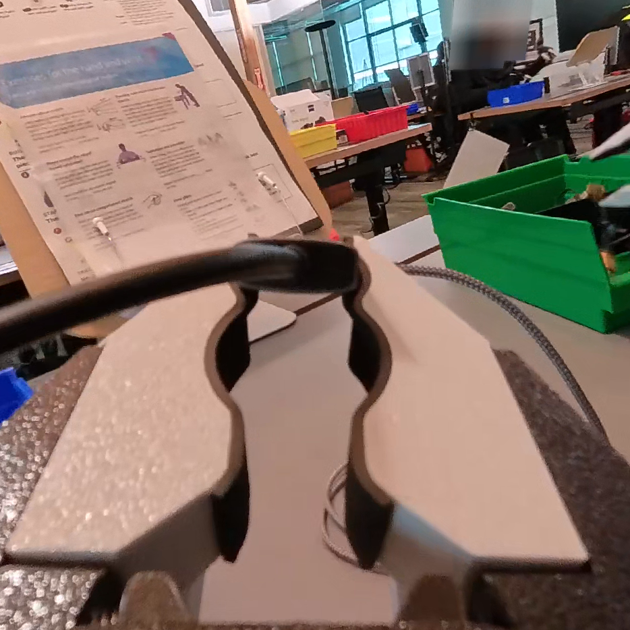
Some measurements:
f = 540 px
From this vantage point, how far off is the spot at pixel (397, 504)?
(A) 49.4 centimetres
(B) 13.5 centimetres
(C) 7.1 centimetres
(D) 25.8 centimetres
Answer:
C
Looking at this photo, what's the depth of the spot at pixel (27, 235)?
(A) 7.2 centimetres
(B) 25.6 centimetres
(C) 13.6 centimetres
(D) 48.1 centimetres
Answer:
D
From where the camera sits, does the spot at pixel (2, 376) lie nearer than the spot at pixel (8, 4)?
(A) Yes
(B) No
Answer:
A
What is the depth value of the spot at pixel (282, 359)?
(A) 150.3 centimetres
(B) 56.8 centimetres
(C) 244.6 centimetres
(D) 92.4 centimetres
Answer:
B
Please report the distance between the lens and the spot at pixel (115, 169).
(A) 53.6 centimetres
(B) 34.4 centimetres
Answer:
A
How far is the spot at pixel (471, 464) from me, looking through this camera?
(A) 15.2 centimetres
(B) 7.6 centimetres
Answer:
B
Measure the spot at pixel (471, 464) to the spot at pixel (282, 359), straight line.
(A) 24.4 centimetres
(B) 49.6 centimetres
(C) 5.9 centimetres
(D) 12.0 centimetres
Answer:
B
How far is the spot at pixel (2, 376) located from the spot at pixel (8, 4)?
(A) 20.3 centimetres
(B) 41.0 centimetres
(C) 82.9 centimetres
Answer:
B
